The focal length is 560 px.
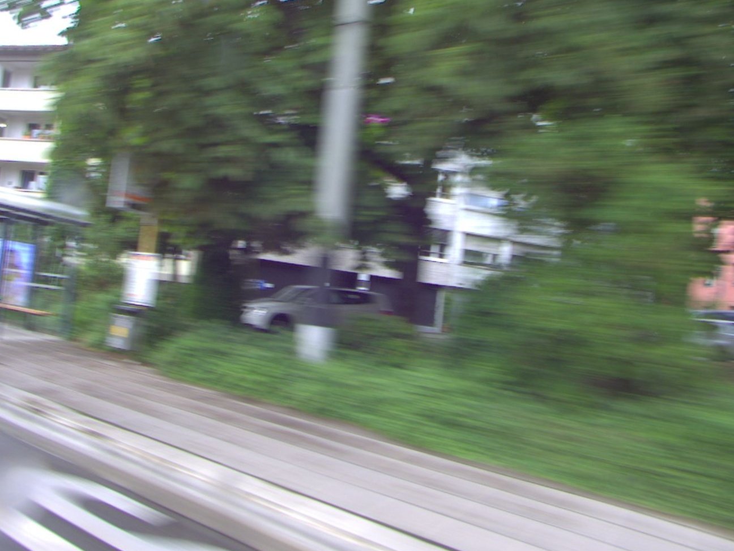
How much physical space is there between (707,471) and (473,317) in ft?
11.4

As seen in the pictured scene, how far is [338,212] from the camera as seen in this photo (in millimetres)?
8731

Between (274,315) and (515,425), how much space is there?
10.6 meters

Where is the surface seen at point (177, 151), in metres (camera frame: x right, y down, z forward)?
(-2.79, -1.76, 8.19)

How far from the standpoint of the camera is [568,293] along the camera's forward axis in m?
6.78

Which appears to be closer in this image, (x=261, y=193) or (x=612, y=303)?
(x=612, y=303)

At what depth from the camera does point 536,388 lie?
709cm

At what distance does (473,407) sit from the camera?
647cm

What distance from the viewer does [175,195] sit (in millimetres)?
8660

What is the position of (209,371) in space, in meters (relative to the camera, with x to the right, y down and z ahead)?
(-2.39, 1.40, 8.30)

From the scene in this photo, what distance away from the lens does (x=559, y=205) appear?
745 cm

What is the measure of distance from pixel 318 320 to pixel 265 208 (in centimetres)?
185

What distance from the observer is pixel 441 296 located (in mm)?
29030

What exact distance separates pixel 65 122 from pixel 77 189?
972 cm

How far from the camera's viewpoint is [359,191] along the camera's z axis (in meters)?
9.65

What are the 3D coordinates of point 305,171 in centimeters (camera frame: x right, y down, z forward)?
(-97, -157, 888)

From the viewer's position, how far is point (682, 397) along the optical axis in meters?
6.71

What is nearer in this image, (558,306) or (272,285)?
(558,306)

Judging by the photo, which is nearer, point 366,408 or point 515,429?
point 515,429

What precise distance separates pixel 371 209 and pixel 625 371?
191 inches

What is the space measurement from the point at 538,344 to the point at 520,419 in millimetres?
1051

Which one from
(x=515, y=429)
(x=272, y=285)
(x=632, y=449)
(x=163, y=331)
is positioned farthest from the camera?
(x=272, y=285)

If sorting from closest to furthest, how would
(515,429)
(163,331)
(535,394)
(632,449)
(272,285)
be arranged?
(632,449) < (515,429) < (535,394) < (163,331) < (272,285)
